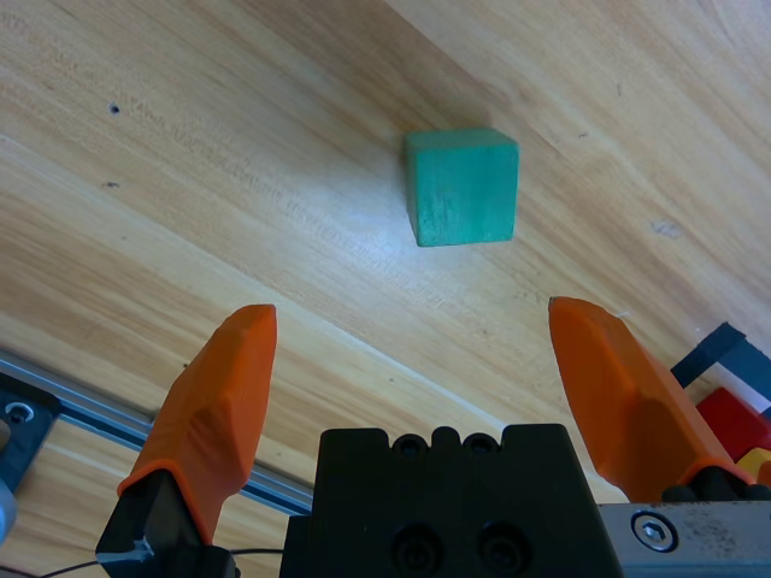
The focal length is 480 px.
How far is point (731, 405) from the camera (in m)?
0.286
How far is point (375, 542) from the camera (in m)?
0.063
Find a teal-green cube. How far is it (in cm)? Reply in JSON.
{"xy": [461, 171], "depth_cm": 18.4}
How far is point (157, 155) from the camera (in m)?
0.214
